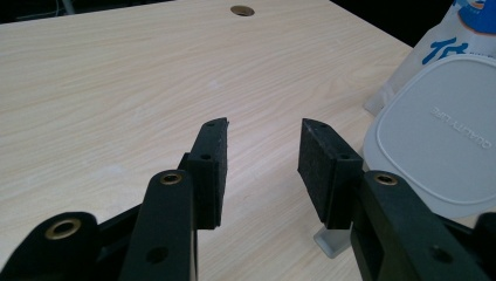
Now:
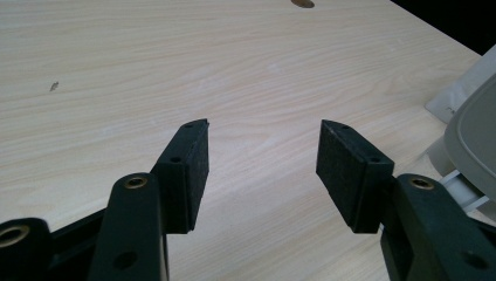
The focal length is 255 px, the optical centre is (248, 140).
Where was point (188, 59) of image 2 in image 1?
[122, 86]
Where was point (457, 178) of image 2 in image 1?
hidden
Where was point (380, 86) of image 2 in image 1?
[320, 90]
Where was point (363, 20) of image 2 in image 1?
[302, 23]
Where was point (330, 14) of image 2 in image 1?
[270, 20]
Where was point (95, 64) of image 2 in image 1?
[15, 105]
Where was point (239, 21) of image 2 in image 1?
[176, 38]
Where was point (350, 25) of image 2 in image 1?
[290, 29]
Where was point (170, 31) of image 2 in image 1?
[101, 57]
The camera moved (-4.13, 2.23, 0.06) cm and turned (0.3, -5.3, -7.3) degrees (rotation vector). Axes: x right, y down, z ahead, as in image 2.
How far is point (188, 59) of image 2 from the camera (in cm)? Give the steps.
Same point in image 1: (122, 86)
Lens distortion: small
With the camera's turn undone = (122, 86) rotated by (-0.3, 5.3, 7.3) degrees = (158, 76)
Disparity in x = 158 - 188 = -30 px
Pixels from centre = 158 - 248 = -90 px
Depth = (focal length * move right - pixels from centre * move ahead) / disparity = (255 * (-4.13) - (-90) * 0.06) / (-30) = (-1053.15 - (-5.4)) / (-30) = -1047.75 / (-30) = 34.9 cm
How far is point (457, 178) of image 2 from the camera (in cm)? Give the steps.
Same point in image 1: hidden, so can't triangulate
Depth: about 16.2 cm
